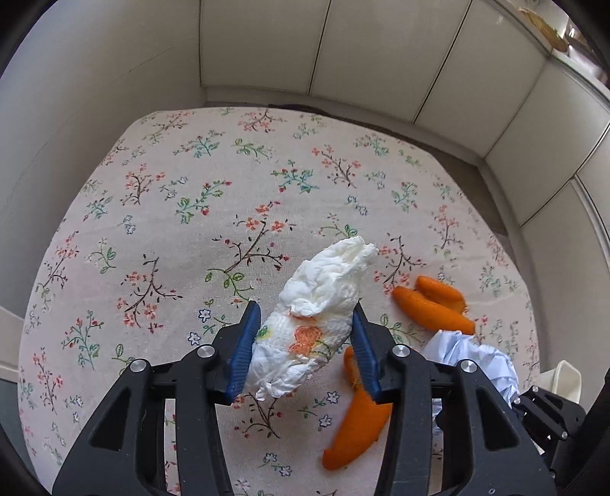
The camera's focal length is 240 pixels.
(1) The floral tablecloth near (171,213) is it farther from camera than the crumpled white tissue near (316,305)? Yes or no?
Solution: Yes.
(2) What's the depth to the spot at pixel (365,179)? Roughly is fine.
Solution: About 228 millimetres.
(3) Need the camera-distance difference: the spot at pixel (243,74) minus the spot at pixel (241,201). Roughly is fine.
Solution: About 435 millimetres.
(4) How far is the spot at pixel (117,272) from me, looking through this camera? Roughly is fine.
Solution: About 141 millimetres.
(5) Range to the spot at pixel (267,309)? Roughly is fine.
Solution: About 156 millimetres.
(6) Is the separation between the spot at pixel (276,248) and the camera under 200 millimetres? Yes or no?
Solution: Yes.
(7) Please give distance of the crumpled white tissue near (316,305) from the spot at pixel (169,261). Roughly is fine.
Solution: About 120 millimetres.
